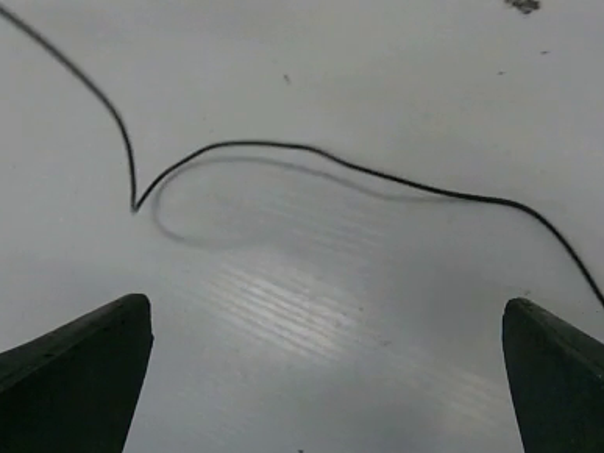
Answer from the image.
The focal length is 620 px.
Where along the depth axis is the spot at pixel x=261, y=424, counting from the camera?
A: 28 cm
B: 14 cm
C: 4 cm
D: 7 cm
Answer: A
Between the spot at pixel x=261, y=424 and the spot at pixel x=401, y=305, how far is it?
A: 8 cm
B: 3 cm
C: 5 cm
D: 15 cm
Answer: A
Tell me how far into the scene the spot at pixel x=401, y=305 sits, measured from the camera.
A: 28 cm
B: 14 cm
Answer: A
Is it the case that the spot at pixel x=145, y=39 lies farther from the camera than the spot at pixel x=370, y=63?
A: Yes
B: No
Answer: A
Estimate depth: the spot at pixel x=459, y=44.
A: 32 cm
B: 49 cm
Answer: A
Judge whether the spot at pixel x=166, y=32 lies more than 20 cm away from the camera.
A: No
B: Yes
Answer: B
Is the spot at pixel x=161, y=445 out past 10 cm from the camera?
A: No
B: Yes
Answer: B
